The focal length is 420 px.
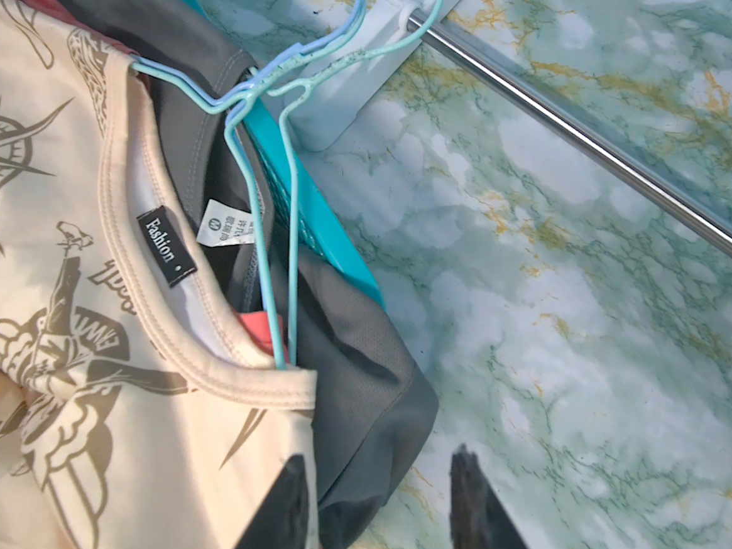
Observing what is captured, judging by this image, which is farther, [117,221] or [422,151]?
[422,151]

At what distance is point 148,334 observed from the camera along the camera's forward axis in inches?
7.66

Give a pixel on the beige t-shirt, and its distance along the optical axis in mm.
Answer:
[34, 235], 207 mm

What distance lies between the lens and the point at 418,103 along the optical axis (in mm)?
328

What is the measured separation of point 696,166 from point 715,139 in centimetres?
2.6

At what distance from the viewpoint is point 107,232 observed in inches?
8.19

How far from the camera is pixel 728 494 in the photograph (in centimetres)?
26.2

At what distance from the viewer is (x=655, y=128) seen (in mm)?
304

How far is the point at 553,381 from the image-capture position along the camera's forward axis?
0.282m

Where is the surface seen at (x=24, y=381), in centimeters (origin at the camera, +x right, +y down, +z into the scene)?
(-15.4, 4.4, 19.4)

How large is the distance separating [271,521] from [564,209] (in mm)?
289

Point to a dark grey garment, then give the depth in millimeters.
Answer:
(367,367), 194 millimeters

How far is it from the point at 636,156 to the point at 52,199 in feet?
1.221

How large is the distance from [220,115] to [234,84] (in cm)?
1.8

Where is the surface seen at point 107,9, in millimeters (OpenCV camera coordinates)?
(-162, -156, 251)

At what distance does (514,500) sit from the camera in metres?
0.273

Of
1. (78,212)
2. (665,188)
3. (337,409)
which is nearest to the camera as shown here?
(337,409)

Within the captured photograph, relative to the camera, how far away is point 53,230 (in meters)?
0.210

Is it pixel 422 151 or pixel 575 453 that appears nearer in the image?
pixel 575 453
